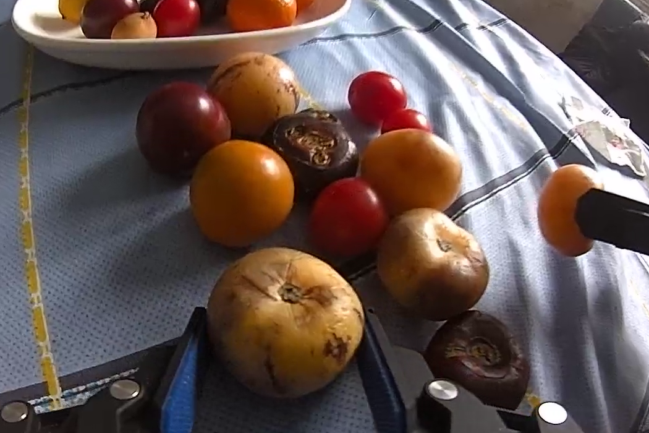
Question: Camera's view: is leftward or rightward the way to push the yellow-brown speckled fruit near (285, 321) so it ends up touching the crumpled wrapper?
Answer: rightward

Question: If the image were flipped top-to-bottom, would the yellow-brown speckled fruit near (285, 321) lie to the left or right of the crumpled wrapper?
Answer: left

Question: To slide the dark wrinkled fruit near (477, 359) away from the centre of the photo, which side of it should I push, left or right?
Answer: left

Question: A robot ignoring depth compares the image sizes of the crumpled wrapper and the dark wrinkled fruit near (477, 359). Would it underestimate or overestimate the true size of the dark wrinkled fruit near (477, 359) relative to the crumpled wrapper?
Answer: overestimate

